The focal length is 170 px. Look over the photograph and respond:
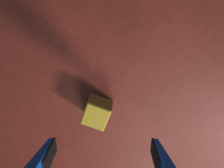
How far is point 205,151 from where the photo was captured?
246 mm

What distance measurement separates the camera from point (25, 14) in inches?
7.79

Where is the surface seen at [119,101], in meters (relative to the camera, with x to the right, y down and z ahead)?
(0.009, 0.024, 0.228)

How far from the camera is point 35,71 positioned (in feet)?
0.725

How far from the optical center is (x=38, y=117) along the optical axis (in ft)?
0.798

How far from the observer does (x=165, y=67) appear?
0.686ft

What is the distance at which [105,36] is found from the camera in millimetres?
201

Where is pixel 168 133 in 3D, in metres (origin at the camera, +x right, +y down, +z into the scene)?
(0.078, 0.069, 0.240)

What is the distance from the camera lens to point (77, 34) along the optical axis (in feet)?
0.663

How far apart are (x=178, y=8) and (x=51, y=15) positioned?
0.462 ft

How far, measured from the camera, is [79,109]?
9.26 inches

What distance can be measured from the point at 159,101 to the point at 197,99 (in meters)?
0.048

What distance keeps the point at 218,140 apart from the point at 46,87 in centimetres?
24.5

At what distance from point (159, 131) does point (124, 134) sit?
0.048 metres

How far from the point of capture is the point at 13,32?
0.206 meters

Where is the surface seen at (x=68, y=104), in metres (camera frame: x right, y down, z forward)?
(-0.059, 0.028, 0.234)
